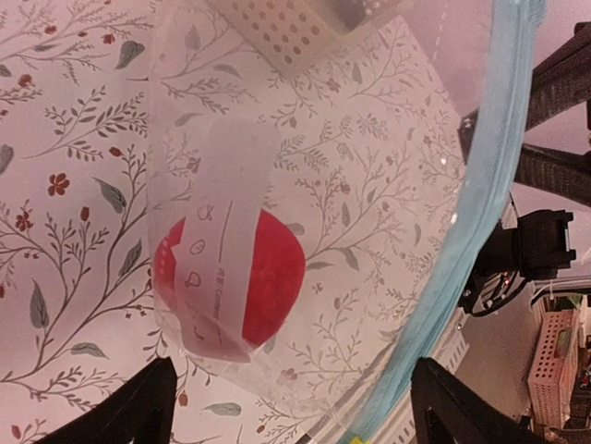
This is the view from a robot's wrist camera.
What's the length of the vector from the point at (102, 209) to the point at (539, 377), in m? roughly 0.78 m
What's the camera's distance to the point at (527, 417), in m? The camera is 0.47 m from the point at (527, 417).
Tell me how far it is between the point at (169, 180) and the point at (343, 215). (in m) Around 0.16 m, point to point.
the depth at the point at (106, 194), in m? Around 0.19 m.
